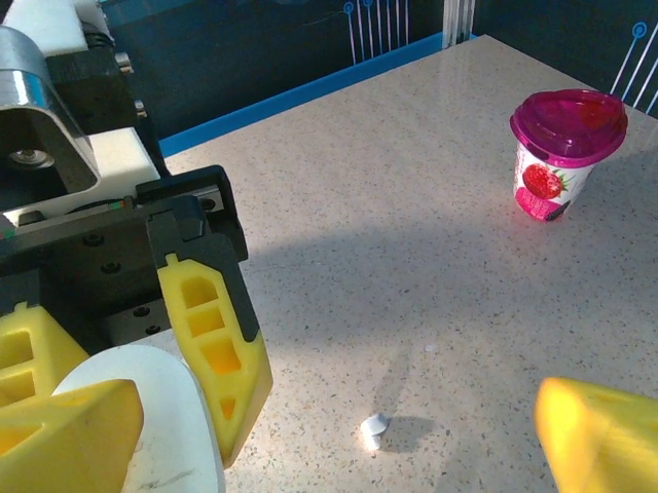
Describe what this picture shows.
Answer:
A black robotic gripper with yellow fingers is near a white rounded object over a pale speckled surface, with a pink-lidded cup farther back and a small white object lying in front.
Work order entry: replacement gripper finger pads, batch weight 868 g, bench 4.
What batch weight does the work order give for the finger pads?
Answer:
The work order gives a batch weight of 868 g.
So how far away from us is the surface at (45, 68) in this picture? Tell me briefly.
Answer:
Somewhere near 0.095 meters.
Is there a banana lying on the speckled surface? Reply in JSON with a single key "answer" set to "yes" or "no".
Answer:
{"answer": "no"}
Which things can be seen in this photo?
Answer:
A lidded cup with a red fruit picture, a small white object, a white rounded object, and robot gripper parts with yellow fingers are in view on or above a speckled surface.
